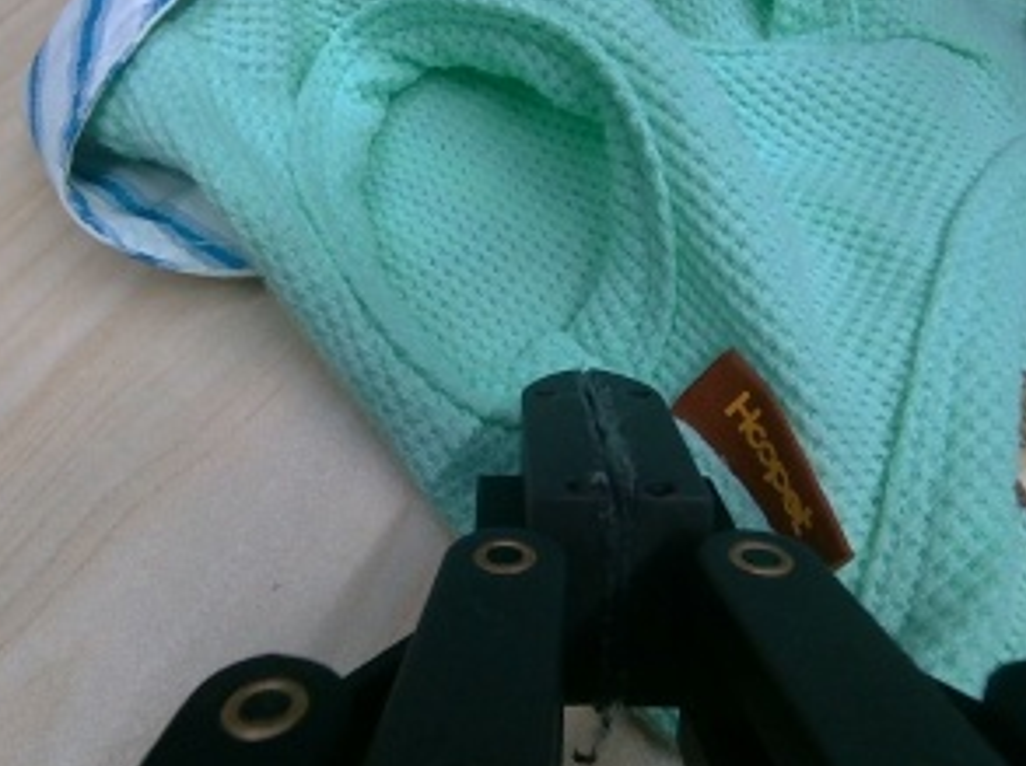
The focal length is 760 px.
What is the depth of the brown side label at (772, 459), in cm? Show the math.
Actual size ≈ 2.7 cm
Opposite edges: (702, 376), (849, 550)
Size in pixels = √((849 - 702)² + (550 - 376)²) = 228 px
Depth = focal length × actual size / size in pixels = 760 × 2.7 / 228 = 9.0 cm
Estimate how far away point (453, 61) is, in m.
0.13
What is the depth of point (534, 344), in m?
0.12
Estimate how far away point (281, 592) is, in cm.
10.7
